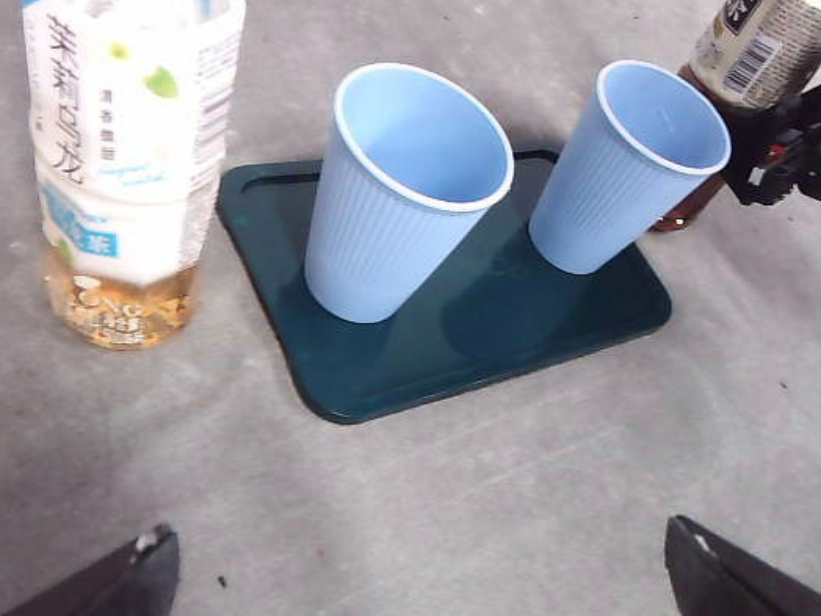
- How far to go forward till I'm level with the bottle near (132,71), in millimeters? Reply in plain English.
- In the gripper's forward direction, the gap from the tips to the bottle near (132,71) measures 115 millimeters.
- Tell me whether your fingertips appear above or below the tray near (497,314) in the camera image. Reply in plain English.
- The fingertips appear below the tray near (497,314) in the camera image.
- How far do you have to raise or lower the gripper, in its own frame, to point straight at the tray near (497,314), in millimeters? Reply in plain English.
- In the gripper's own frame, the vertical correction needed to align with the tray near (497,314) is 45 millimeters down.
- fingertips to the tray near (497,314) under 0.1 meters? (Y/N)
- N.
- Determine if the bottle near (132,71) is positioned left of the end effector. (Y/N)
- Y.
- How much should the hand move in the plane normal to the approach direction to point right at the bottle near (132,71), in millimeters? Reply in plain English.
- In the end effector's frame, pointing the fingers straight at the bottle near (132,71) calls for a shift of 84 millimeters to the left and 80 millimeters up.
